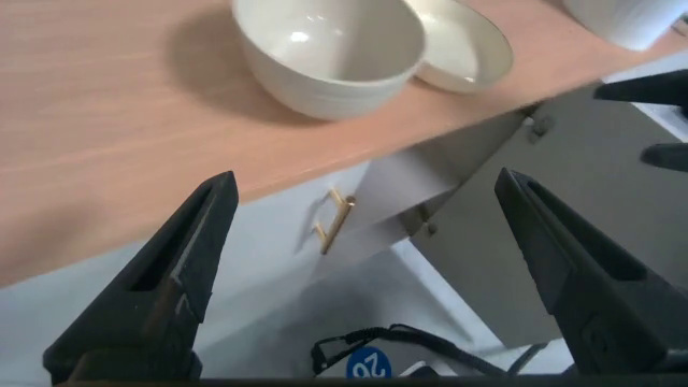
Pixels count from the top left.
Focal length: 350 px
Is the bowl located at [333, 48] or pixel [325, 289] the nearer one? The bowl located at [333, 48]
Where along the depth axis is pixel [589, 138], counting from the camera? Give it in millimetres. 516mm
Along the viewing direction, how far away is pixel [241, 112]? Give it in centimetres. 25.4cm
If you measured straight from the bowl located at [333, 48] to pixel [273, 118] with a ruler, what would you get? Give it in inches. 3.2in
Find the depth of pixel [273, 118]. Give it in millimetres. 258mm
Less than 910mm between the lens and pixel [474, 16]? Yep
